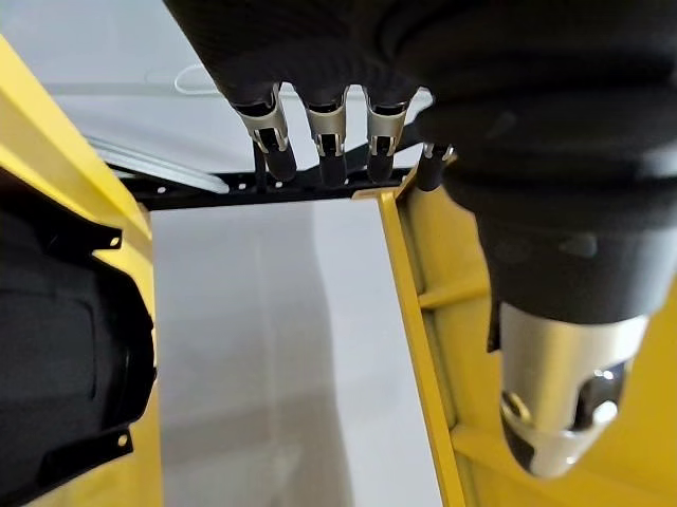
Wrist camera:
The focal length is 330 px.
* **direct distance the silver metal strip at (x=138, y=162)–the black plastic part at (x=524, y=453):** 41.8 centimeters
